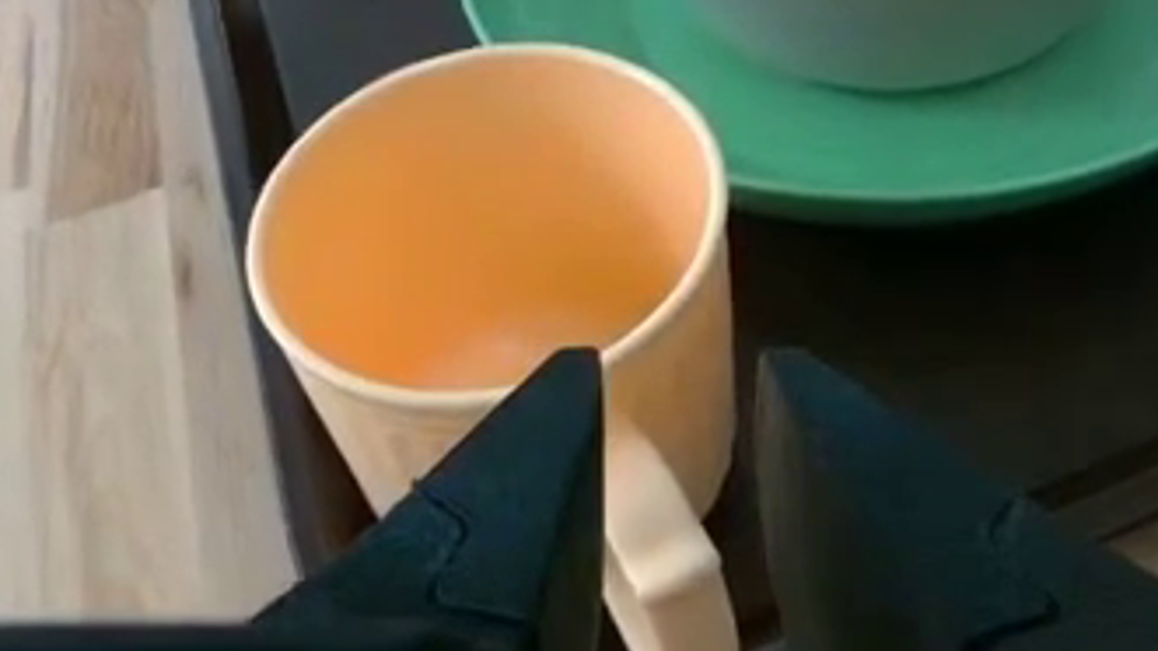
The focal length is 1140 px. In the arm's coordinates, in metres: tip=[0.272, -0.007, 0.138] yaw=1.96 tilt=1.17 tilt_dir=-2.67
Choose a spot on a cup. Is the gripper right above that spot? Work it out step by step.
Cup: pixel (488, 222)
Where the gripper would land: below the picture
Gap right in the picture ~ -0.049 m
Gap up in the picture ~ 0.116 m
Picture right, in the arm's axes = (cos(yaw), sin(yaw)) = (cos(1.96), sin(1.96)) = (-0.379, 0.925)
Picture up, in the arm's axes = (-sin(yaw), cos(yaw)) = (-0.925, -0.379)
Move = gap right * picture right + gap up * picture up = -0.049 * (-0.379, 0.925) + 0.116 * (-0.925, -0.379) = (-0.089, -0.089) m
New position = tip + move = (0.272, -0.007) + (-0.089, -0.089) = (0.183, -0.096) m
Distance to move = sqrt((-0.089)**2 + (-0.089)**2) = 0.126 m
Lined up (within 0.02 m)? 0.126 >= 0.02, so no
